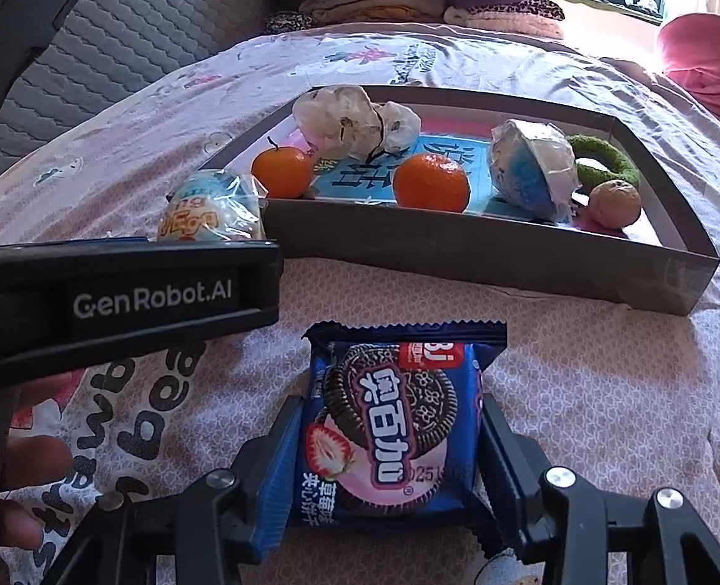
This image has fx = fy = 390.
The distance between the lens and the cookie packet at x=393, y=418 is 10.0 cm.
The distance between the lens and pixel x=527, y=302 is 16.0 cm.
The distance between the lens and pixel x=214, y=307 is 7.8 cm.
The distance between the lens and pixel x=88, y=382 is 14.4 cm.
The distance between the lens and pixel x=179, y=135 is 36.3 cm.
